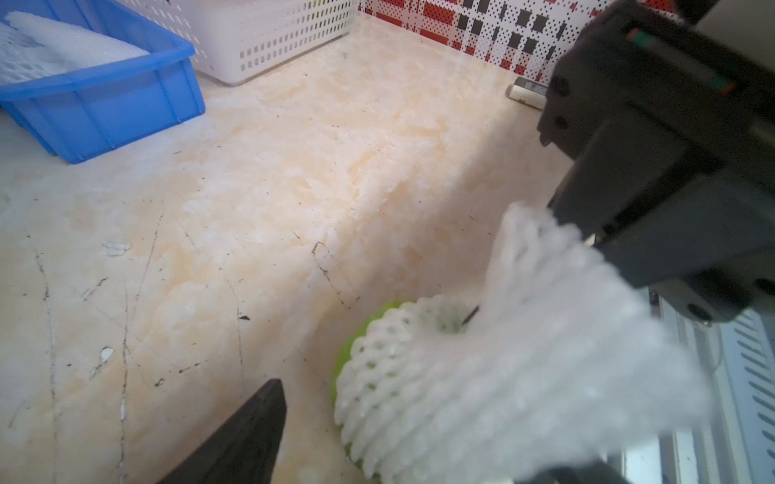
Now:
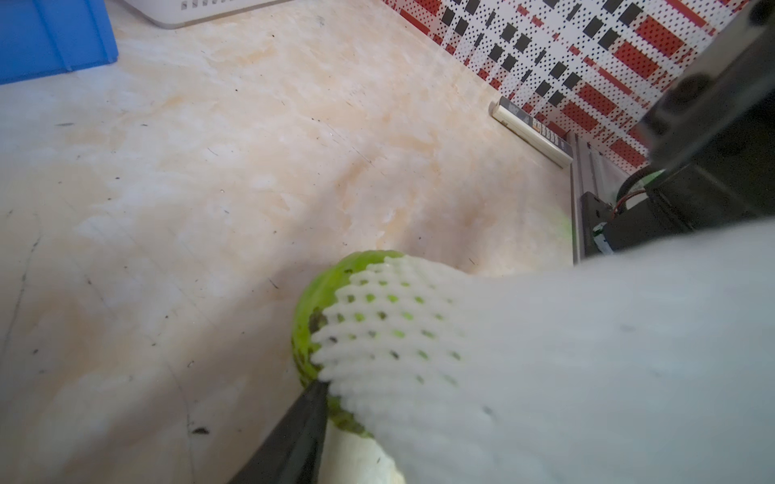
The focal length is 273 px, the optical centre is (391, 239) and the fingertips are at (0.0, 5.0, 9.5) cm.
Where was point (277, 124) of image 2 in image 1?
[305, 134]
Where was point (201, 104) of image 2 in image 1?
[254, 129]
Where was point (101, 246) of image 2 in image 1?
[193, 216]
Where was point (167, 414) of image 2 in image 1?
[226, 307]
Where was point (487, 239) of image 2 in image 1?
[491, 199]
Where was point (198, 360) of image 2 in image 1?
[245, 279]
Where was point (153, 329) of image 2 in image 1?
[220, 260]
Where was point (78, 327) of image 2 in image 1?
[181, 258]
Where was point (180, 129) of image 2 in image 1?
[240, 146]
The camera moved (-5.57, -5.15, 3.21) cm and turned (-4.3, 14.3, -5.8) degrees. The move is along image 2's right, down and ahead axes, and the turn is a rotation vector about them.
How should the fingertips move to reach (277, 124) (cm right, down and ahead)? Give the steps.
Match in image 1: (305, 134)
Lens distortion: small
Without the rotation = (305, 134) rotated by (4.3, -14.3, 5.8) degrees = (232, 82)
Shift in x = 232 - 277 = -45 px
Pixels from centre = 232 - 391 = -159 px
Depth = (focal length * move right - pixels from centre * move ahead) / shift = (273 * (-5.57) - (-159) * 3.21) / (-45) = (-1520.61 - (-510.39)) / (-45) = -1010.22 / (-45) = 22.4 cm
Right of the camera: about -9.4 cm
Down from the camera: about -8.8 cm
Offset = (right, down, depth) - fingertips = (-9.4, -8.8, 22.4) - (0.0, 5.0, 9.5) = (-9.4, -13.8, 12.9) cm
If I closed now, would that point be between the fingertips? no
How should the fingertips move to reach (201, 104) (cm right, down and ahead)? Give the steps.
Match in image 1: (254, 129)
Lens distortion: small
Without the rotation = (254, 129) rotated by (4.3, -14.3, 5.8) degrees = (163, 61)
Shift in y = 61 - 104 = -43 px
Pixels from centre = 61 - 239 = -178 px
Depth = (focal length * move down - pixels from centre * move ahead) / shift = (273 * (-5.15) - (-178) * 3.21) / (-43) = (-1405.95 - (-571.38)) / (-43) = -834.57 / (-43) = 19.4 cm
Right of the camera: about -13.6 cm
Down from the camera: about -9.1 cm
Offset = (right, down, depth) - fingertips = (-13.6, -9.1, 19.4) - (0.0, 5.0, 9.5) = (-13.6, -14.1, 9.9) cm
If I closed now, would that point be between the fingertips? no
